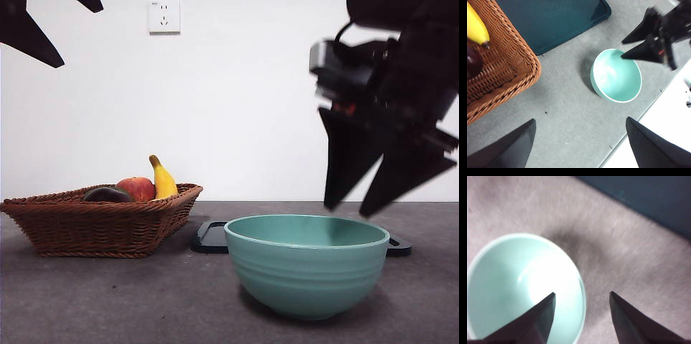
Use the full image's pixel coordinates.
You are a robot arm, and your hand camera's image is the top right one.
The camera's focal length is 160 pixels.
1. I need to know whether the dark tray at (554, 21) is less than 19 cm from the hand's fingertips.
No
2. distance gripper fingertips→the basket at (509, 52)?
9.0 in
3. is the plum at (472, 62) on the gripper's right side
No
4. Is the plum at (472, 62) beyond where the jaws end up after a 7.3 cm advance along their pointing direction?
Yes
